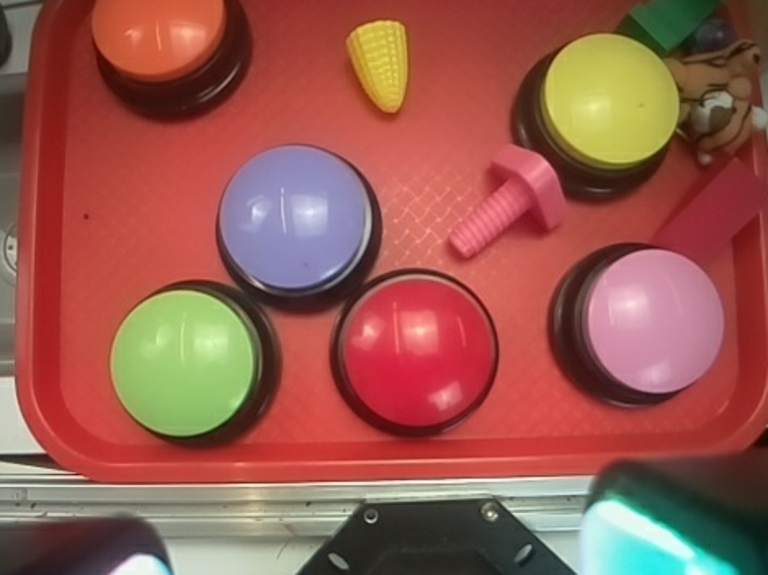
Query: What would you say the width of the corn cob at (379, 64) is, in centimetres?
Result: Around 2.8 centimetres.
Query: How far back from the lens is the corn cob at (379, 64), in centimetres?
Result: Around 27.6 centimetres.
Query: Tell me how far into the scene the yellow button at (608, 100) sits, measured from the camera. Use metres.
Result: Around 0.263 metres.
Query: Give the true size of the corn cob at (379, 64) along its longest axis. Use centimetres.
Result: Around 4.1 centimetres.
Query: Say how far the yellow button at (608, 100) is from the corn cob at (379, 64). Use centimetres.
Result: Around 11.8 centimetres.
